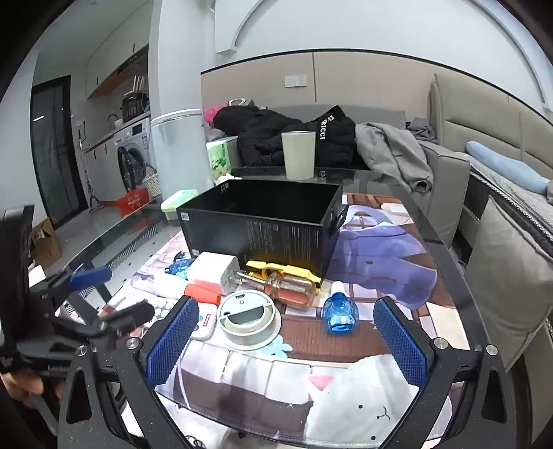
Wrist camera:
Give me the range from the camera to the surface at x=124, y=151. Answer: ~122.2 centimeters.
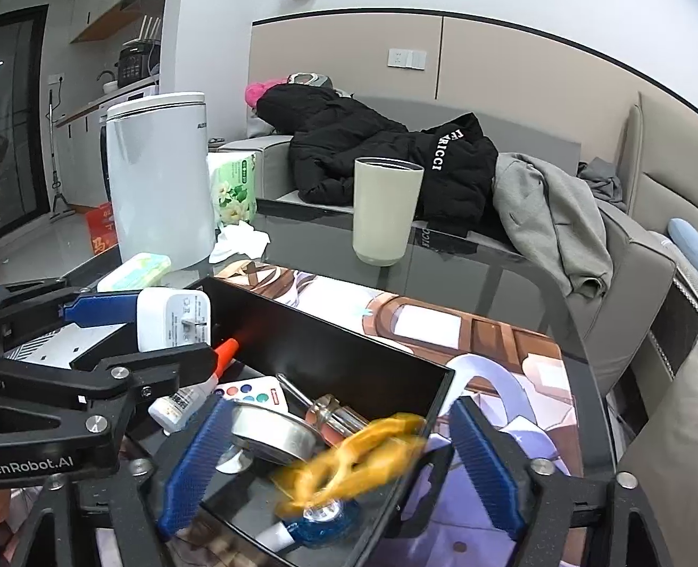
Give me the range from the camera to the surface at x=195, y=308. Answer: ~14.5 centimeters.
